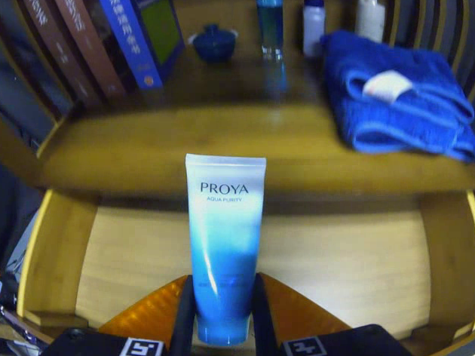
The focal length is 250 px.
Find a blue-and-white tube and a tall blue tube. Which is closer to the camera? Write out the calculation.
Blue-and-white tube: at (224, 238), depth ~ 12.7 cm
Tall blue tube: at (270, 20), depth ~ 25.7 cm
Comparison: 12.7 < 25.7
Answer: blue-and-white tube
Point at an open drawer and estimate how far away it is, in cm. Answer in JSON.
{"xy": [340, 263], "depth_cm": 25.0}
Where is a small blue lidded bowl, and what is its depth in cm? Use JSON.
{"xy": [214, 44], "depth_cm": 29.4}
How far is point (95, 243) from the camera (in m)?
0.307
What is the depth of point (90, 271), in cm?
28.2
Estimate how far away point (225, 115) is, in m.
0.259
